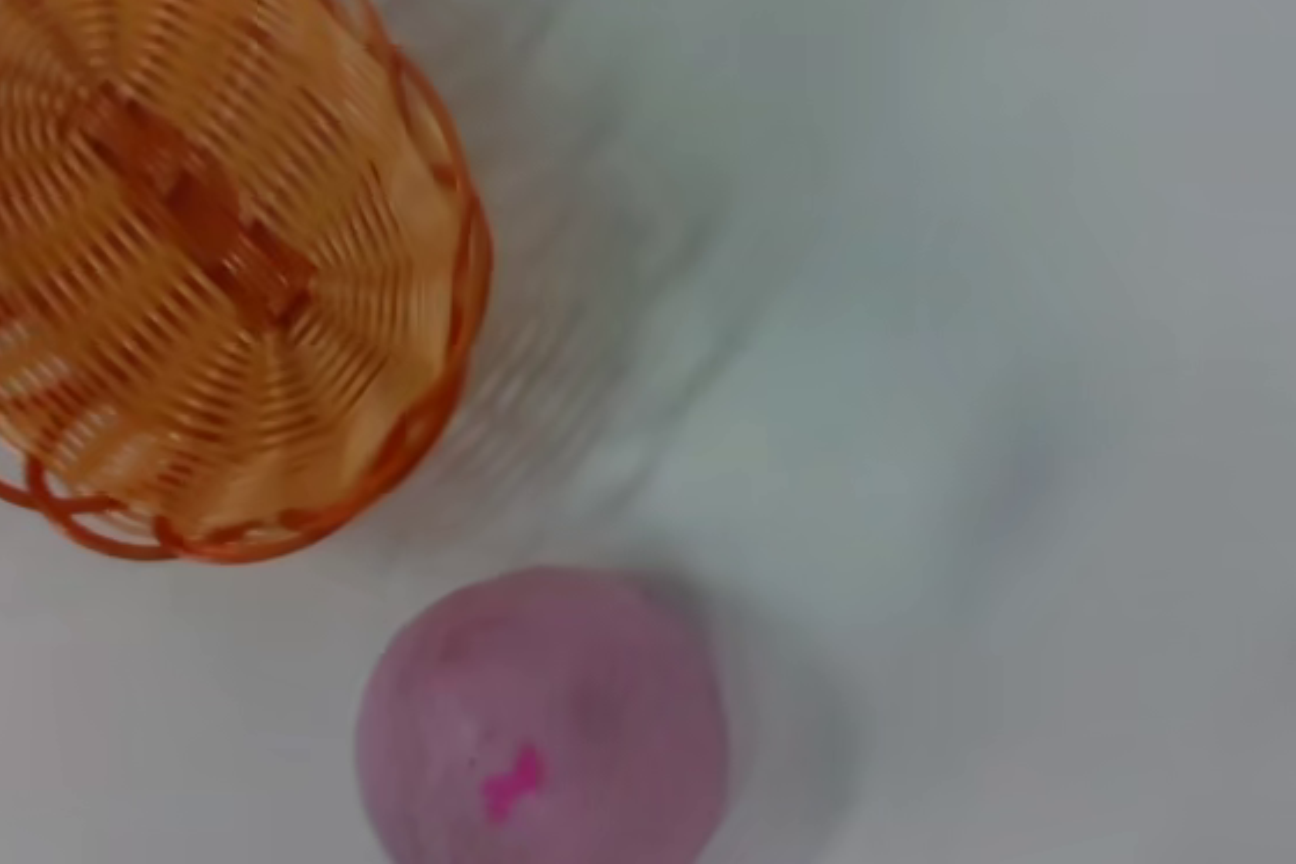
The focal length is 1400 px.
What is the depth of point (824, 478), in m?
0.263
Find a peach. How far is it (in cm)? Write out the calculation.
Location: (541, 728)
Endpoints: (360, 716), (726, 716)
Size in pixels = 726 − 360 = 366 px
True size ≈ 6.5 cm
Depth = focal length × true size ÷ size in pixels = 1400 × 6.5 ÷ 366 = 24.9 cm
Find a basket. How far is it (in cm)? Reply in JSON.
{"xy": [135, 214], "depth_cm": 30.2}
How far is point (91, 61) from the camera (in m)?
0.310
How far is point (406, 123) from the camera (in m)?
0.263
